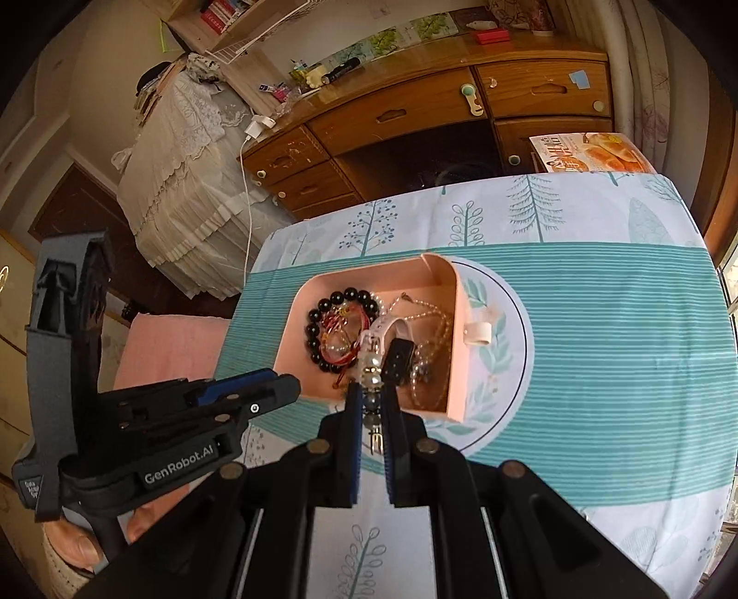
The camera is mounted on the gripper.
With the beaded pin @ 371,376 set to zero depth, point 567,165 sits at 148 millimetres.
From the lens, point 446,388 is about 220 millimetres away.
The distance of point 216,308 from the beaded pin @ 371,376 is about 1935 millimetres.
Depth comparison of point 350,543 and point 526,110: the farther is point 526,110.
